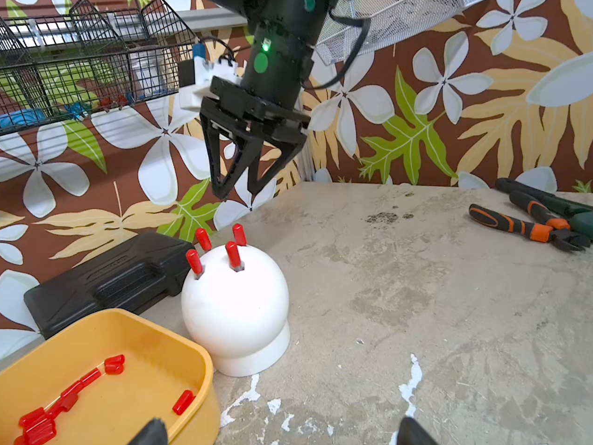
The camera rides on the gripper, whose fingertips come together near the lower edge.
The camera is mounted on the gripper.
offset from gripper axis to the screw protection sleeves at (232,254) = Left 0.05 meters and down 0.04 meters.
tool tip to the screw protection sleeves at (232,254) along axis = 0.21 meters.
